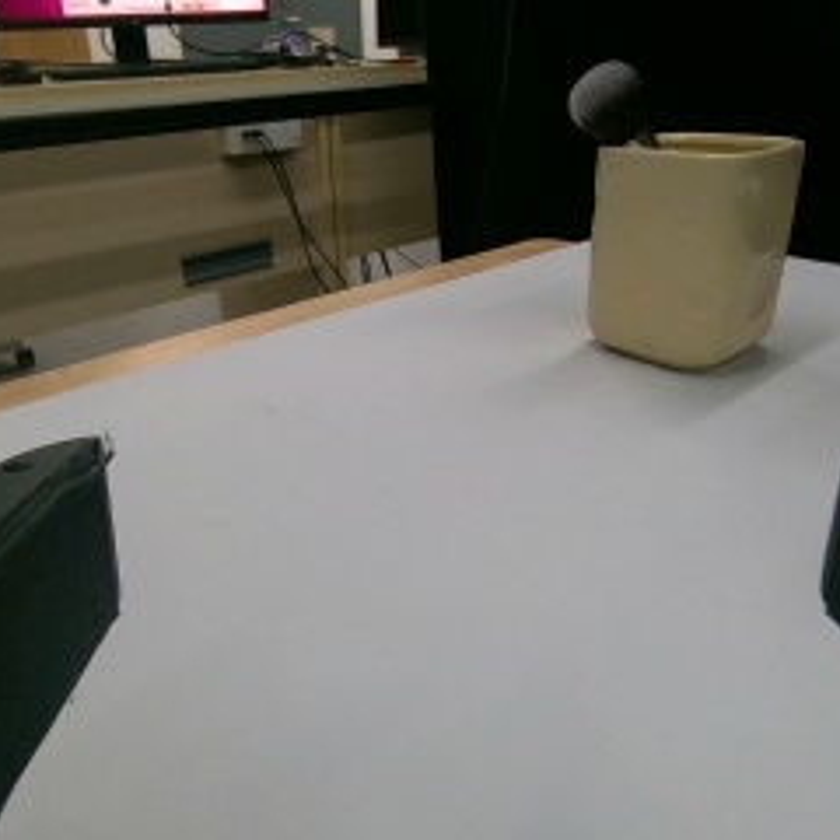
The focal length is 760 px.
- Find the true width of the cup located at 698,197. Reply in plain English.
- The real width of the cup located at 698,197 is roughly 9.9 centimetres.
